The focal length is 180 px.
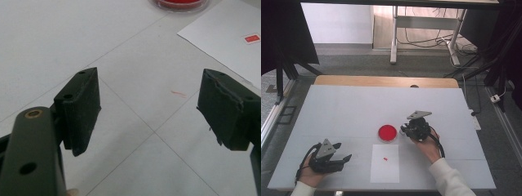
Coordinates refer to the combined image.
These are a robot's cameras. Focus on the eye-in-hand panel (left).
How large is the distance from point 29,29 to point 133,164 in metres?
0.19

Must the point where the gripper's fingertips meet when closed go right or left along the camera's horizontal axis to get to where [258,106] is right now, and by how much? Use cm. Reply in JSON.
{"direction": "right", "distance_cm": 4.4}

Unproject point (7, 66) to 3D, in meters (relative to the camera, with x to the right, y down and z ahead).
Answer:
(-0.123, -0.031, 0.180)

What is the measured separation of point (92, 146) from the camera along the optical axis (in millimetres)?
136

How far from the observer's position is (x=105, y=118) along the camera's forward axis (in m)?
0.15

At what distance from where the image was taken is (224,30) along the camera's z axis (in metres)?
0.19

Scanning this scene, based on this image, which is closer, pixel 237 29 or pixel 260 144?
pixel 260 144

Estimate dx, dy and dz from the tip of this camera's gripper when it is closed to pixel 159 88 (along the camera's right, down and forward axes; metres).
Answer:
(0.017, -0.004, 0.051)

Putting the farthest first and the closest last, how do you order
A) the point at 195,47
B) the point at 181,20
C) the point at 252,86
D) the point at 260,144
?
1. the point at 181,20
2. the point at 195,47
3. the point at 252,86
4. the point at 260,144

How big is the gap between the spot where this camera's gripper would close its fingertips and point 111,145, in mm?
55

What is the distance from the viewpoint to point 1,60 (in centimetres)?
18.5

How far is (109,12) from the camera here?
8.55 inches

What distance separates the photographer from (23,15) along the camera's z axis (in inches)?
8.69

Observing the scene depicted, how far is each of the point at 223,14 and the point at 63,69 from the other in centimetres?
19.3

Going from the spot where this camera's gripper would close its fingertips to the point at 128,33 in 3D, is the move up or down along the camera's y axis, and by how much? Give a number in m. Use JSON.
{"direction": "up", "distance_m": 0.066}

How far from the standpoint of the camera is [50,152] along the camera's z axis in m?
0.06

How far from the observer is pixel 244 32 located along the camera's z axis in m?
0.19

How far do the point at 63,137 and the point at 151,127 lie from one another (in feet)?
0.25

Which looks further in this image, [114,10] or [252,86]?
[114,10]

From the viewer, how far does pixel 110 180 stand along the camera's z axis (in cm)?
12.3

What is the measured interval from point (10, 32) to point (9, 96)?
9.0 centimetres

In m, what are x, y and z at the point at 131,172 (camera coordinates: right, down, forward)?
(0.001, 0.053, 0.125)

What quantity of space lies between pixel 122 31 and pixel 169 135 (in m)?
0.13

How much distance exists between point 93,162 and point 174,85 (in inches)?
3.69

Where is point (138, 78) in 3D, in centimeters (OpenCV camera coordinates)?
(0.7, -1.8, 16.5)

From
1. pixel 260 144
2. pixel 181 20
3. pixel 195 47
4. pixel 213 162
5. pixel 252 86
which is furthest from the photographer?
pixel 181 20

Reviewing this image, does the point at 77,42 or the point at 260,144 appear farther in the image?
the point at 77,42
